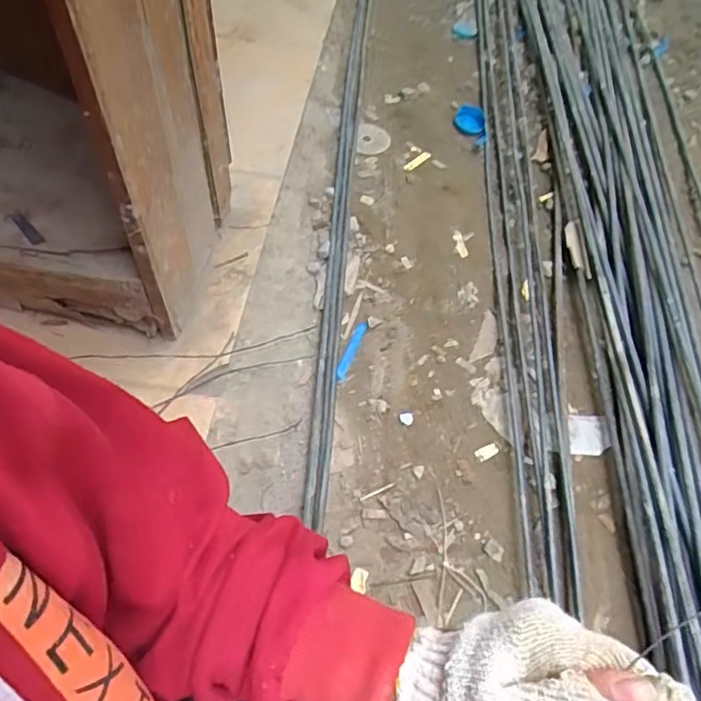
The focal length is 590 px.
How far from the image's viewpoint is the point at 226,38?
109.7 centimetres

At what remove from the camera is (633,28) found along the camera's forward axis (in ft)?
4.12

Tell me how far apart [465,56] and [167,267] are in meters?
0.79

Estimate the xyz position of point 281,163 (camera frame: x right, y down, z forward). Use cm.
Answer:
(-10.7, -28.9, 91.8)

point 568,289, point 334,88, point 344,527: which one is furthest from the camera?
point 334,88

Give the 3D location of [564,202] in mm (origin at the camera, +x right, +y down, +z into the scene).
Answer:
(351, -242, 969)

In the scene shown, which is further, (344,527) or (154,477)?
(344,527)

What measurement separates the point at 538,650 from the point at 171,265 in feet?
1.78

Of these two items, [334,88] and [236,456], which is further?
[334,88]

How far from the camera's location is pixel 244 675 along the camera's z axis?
11.94 inches

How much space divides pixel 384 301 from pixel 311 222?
172 millimetres

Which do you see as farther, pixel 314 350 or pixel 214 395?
pixel 314 350

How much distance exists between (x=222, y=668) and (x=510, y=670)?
14.2 centimetres

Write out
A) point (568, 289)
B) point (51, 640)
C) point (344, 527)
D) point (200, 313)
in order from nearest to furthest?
point (51, 640) < point (344, 527) < point (200, 313) < point (568, 289)

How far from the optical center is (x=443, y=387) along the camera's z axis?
0.78 m

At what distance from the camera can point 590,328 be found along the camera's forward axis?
0.84 metres

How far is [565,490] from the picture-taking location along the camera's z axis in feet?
2.30

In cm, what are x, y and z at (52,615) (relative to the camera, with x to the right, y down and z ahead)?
(-10.0, 8.9, 20.0)

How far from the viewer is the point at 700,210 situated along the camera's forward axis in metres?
0.98

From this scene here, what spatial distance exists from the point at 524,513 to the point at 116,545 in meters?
0.54

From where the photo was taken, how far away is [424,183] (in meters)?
0.96

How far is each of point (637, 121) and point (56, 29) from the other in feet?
3.24

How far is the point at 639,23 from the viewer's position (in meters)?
1.27
